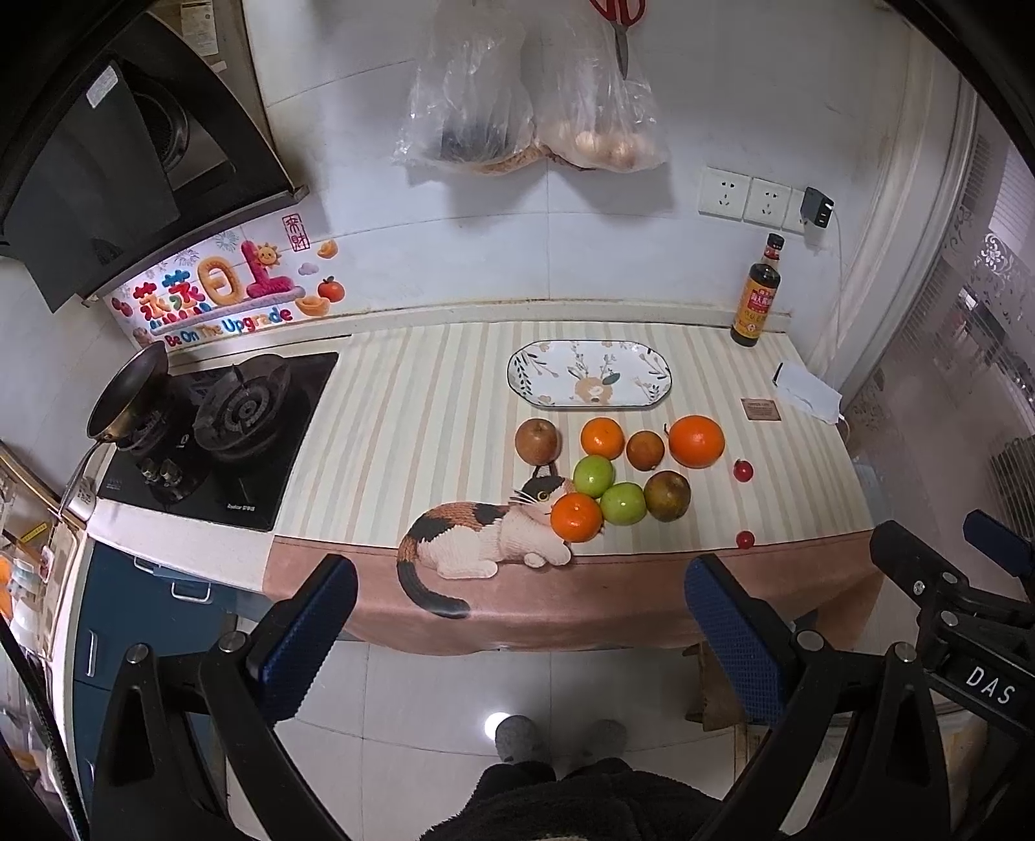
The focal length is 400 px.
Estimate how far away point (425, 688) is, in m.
1.029
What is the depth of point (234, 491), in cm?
56.3
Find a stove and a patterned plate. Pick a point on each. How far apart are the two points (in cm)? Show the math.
Stove: pixel (213, 451), depth ≈ 56.9 cm
Patterned plate: pixel (562, 372), depth ≈ 66.8 cm
Offset in the image plane ≈ 64.6 cm
Depth offset = 66.8 - 56.9 = 9.9 cm
Straight-line distance = √(offset in the image plane² + depth offset²) = √(64.6² + 9.9²) = 65.4 cm
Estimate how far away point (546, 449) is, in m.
0.544
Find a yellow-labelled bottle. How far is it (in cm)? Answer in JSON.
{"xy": [763, 279], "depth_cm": 58.4}
